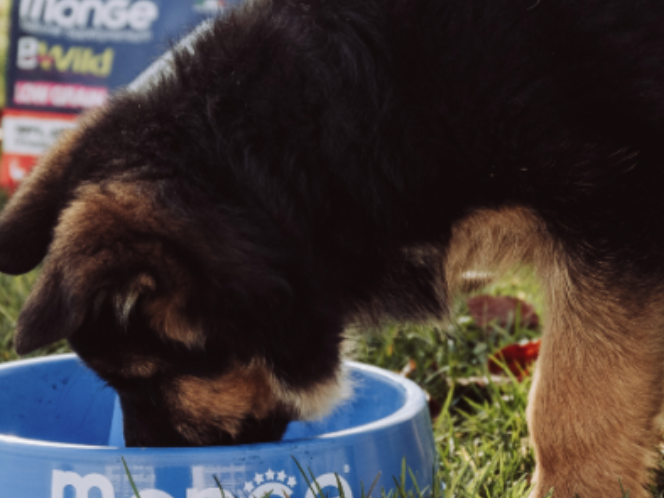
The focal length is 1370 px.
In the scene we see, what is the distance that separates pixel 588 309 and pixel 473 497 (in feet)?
1.30

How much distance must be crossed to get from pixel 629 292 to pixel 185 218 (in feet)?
2.62

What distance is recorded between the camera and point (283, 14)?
2.46m

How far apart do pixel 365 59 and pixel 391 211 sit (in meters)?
0.27

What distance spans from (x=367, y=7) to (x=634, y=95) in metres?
0.49

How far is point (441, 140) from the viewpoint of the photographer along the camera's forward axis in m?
2.32

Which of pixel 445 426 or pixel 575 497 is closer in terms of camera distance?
pixel 575 497

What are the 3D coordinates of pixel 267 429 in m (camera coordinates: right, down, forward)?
(-0.11, 0.32, 2.44)

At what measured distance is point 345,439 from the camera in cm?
233

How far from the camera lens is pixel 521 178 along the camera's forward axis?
2322 millimetres

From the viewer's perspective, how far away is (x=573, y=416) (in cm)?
244

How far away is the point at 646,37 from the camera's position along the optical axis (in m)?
2.28

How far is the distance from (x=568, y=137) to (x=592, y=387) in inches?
18.1

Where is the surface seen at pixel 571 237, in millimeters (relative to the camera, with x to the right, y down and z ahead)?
(422, -21, 2387)

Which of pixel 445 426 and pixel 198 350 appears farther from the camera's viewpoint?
pixel 445 426

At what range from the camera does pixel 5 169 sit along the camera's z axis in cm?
450

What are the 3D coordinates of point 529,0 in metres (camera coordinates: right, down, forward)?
(0.34, -0.42, 2.30)

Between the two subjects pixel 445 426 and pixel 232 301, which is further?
pixel 445 426

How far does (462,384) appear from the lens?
10.2 feet

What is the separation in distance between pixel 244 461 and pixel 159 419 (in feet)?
0.61

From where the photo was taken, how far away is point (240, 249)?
7.17ft
